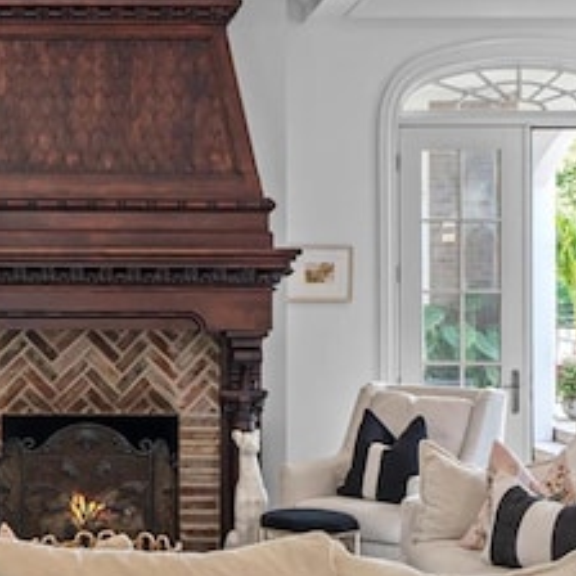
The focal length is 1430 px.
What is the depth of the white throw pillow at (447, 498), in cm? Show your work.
Opposite edges: (429, 440), (429, 541)
Real size ≈ 34.8 cm
Apparent size = 541 - 440 = 101 px
Distance from the camera = focal length * real size / apparent size = 1430 * 34.8 / 101 = 492.7 cm
